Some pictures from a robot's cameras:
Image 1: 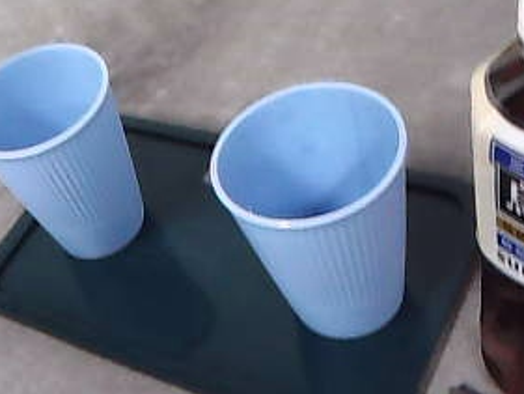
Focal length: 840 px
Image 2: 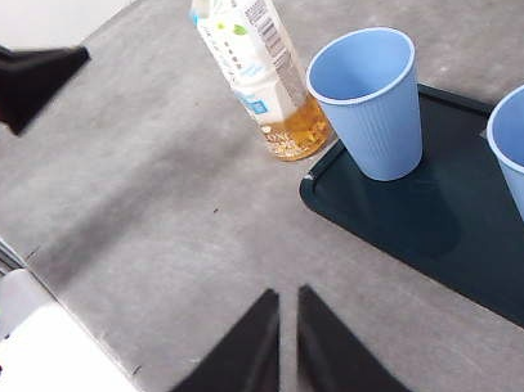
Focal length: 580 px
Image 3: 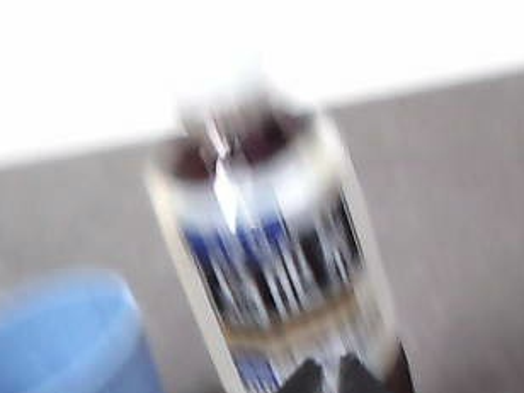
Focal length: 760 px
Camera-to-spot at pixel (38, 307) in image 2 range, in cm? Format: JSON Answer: {"value_cm": 55.7}
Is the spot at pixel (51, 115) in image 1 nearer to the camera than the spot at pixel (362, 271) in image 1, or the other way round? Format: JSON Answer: {"value": "spot at pixel (362, 271) in image 1"}
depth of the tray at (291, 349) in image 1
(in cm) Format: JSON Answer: {"value_cm": 42.2}
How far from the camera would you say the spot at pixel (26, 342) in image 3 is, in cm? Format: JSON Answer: {"value_cm": 33.1}
